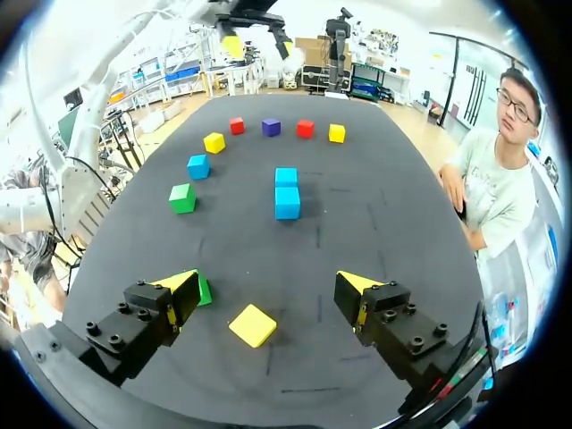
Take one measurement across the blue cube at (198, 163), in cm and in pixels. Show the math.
Physical span ~ 4.0 cm
Edge pixels: (198, 155), (198, 179)
Apparent span = 179 - 155 = 24 px
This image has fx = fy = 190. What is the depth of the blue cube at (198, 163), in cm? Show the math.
Depth = focal length * physical span / apparent span = 190 * 4.0 / 24 = 31.7 cm
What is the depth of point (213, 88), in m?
3.112
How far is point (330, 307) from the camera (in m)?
0.170
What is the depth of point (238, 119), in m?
0.404
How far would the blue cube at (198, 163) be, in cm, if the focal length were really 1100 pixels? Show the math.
Depth = focal length * physical span / apparent span = 1100 * 4.0 / 24 = 183.3 cm
